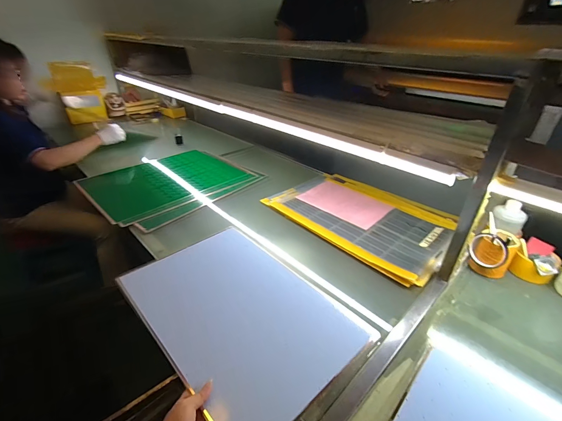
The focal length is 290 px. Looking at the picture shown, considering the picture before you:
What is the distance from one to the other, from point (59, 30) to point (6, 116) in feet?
2.806

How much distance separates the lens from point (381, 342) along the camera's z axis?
588mm

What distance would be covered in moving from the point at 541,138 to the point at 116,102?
244.0cm

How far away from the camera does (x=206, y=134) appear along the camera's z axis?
2.068m

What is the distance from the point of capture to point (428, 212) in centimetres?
102.6

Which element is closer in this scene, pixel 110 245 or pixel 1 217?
pixel 1 217

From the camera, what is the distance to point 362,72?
1.709 meters

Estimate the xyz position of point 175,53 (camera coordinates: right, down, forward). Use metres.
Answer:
(-0.673, -1.000, 1.864)

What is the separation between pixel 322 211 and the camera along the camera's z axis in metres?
1.008

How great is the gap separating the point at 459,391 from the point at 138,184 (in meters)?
1.367

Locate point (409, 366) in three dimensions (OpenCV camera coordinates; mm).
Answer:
(245, 297, 557)

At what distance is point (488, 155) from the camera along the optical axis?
1.882ft

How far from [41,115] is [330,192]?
1585mm

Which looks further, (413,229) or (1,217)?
(1,217)

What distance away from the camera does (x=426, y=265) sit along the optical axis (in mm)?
774

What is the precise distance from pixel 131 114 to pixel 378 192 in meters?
1.730

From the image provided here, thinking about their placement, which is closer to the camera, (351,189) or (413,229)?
(413,229)

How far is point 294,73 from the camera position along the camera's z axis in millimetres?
1635

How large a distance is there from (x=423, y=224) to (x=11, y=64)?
5.397ft

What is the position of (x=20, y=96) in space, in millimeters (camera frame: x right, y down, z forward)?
(-1077, -469, 1212)

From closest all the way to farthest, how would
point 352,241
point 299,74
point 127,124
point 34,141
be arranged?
point 352,241 → point 34,141 → point 299,74 → point 127,124

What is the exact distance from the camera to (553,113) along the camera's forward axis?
4.283 ft

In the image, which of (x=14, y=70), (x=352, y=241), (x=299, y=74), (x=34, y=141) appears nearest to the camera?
(x=352, y=241)
